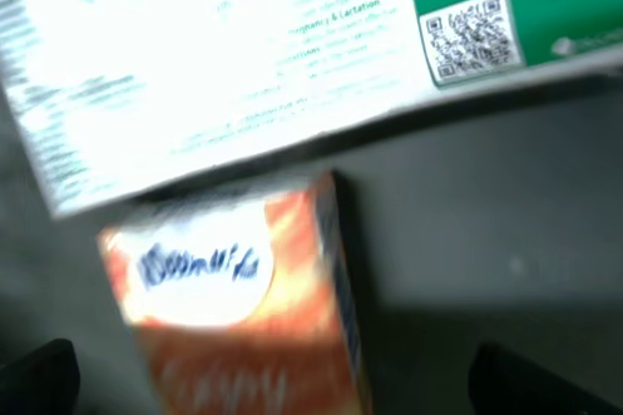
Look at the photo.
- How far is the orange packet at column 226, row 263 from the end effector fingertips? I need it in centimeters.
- about 2.7 centimeters
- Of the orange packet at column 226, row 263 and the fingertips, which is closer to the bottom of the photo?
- the fingertips
